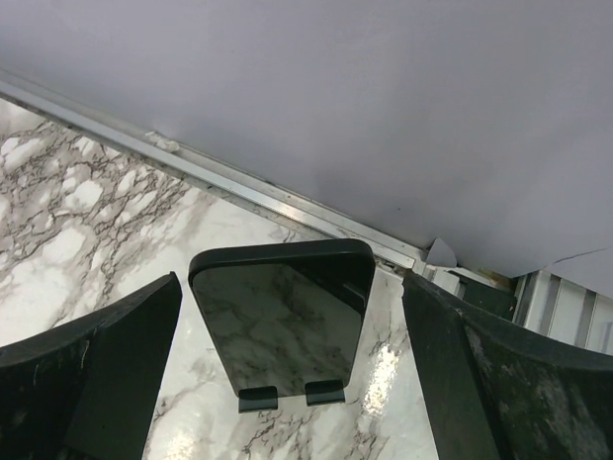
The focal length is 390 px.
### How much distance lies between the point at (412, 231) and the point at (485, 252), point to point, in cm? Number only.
6.1

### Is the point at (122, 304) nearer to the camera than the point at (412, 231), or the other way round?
point at (122, 304)

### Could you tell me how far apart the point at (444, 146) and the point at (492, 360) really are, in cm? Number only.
16.5

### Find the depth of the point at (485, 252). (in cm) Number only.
31.9

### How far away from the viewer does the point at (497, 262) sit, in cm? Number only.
32.7

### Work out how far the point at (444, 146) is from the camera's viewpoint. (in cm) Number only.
21.8

